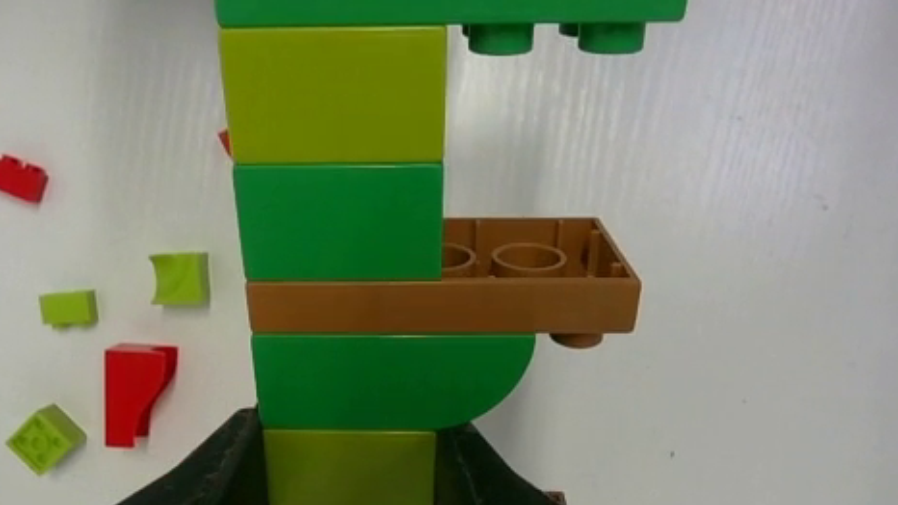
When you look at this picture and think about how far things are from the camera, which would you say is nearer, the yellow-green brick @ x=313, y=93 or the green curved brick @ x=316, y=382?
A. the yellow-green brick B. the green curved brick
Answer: A. the yellow-green brick
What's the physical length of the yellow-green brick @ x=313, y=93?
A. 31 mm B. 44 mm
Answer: A. 31 mm
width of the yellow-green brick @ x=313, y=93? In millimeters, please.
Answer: 19 mm.
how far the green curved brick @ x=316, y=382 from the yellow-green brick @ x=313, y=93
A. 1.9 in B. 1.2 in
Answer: A. 1.9 in
